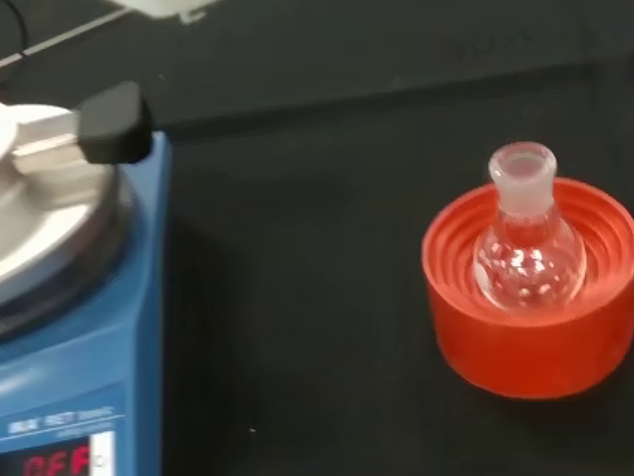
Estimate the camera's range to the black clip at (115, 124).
40.7 cm
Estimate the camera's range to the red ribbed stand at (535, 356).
37.3 cm
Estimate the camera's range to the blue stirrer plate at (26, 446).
37.1 cm
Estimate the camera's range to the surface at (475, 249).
40.2 cm
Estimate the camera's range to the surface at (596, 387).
39.0 cm
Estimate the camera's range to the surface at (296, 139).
57.2 cm
